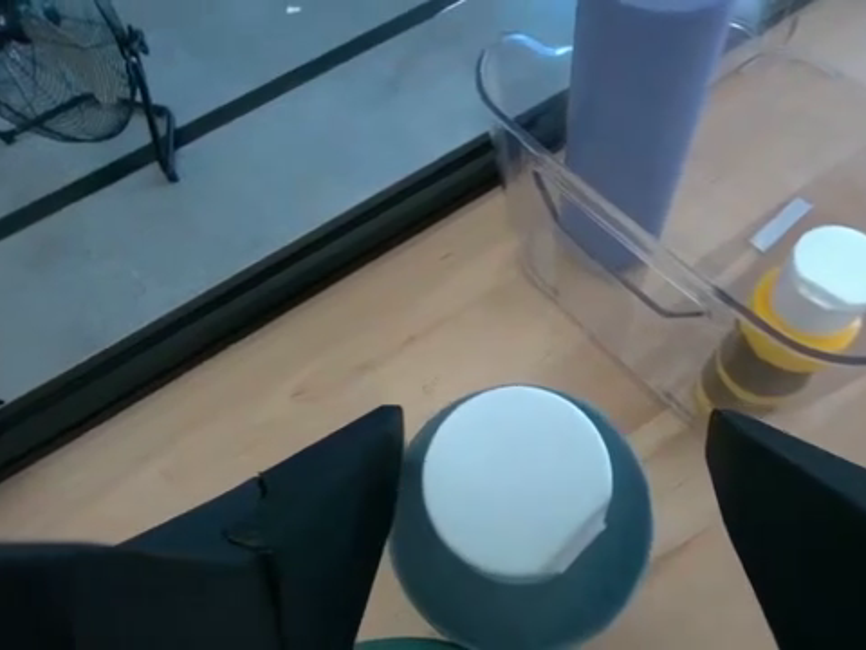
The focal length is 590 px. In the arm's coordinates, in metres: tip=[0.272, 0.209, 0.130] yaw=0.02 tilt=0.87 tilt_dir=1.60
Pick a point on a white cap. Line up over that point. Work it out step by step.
White cap: pixel (518, 492)
Going straight down, the gripper lands at: (553, 432)
Error right in the picture ≈ -0.007 m
Error up in the picture ≈ -0.017 m
Picture right, in the arm's axes = (cos(yaw), sin(yaw)) = (cos(0.02), sin(0.02)) = (1.000, 0.020)
Picture up, in the arm's axes = (-sin(yaw), cos(yaw)) = (-0.020, 1.000)
Move = error right · picture right + error up · picture up = -0.007 · (1.000, 0.020) + (-0.017) · (-0.020, 1.000) = (-0.007, -0.017) m
Goal = tip + move = (0.272, 0.209) + (-0.007, -0.017) = (0.265, 0.192) m
Distance to move = √((-0.007)² + (-0.017)²) = 0.018 m
Lined up before moving (within 0.02 m)? 0.018 < 0.02, so yes
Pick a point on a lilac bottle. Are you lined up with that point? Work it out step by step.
Lilac bottle: pixel (641, 91)
Going straight down, the gripper lands at: (553, 432)
Error right in the picture ≈ 0.036 m
Error up in the picture ≈ 0.126 m
Picture right, in the arm's axes = (cos(yaw), sin(yaw)) = (cos(0.02), sin(0.02)) = (1.000, 0.020)
Picture up, in the arm's axes = (-sin(yaw), cos(yaw)) = (-0.020, 1.000)
Move = error right · picture right + error up · picture up = 0.036 · (1.000, 0.020) + 0.126 · (-0.020, 1.000) = (0.033, 0.127) m
Goal = tip + move = (0.272, 0.209) + (0.033, 0.127) = (0.305, 0.336) m
Distance to move = √(0.033² + 0.127²) = 0.131 m
Lined up (within 0.02 m)? 0.131 ≥ 0.02, so no
